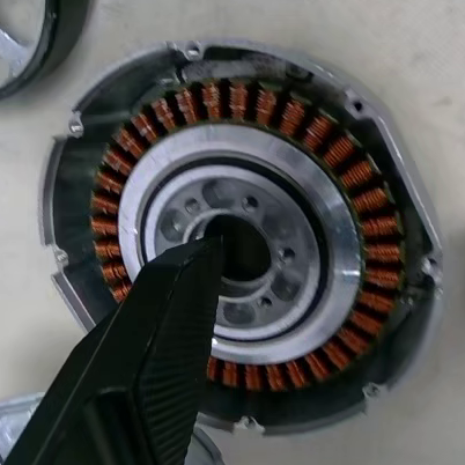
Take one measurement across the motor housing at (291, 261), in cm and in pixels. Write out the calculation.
Actual span: about 9.6 cm
Endpoints: (85, 96), (413, 358)
Span in pixels = sqrt((413 - 85)^2 + (358 - 96)^2) = 420 px
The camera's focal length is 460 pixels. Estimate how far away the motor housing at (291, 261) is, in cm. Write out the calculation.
Depth = focal length * actual span / span in pixels = 460 * 9.6 / 420 = 10.5 cm
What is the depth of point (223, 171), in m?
0.102
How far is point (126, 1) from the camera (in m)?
0.119
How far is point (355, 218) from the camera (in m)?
0.098
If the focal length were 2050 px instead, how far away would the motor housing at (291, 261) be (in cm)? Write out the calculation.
Depth = focal length * actual span / span in pixels = 2050 * 9.6 / 420 = 46.9 cm
